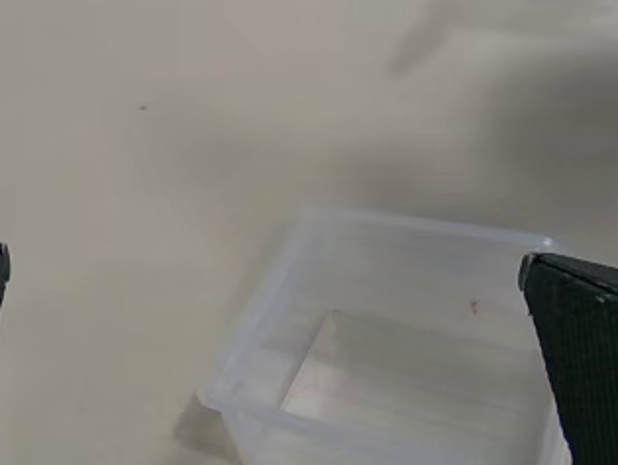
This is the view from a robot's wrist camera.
Point (152, 383) appears at a camera distance of 11.0 inches.
Checking point (609, 322) against point (318, 322), the farther from the camera turns out to be point (318, 322).
Of point (442, 385) and point (395, 93), the more distant from the viewpoint is point (395, 93).
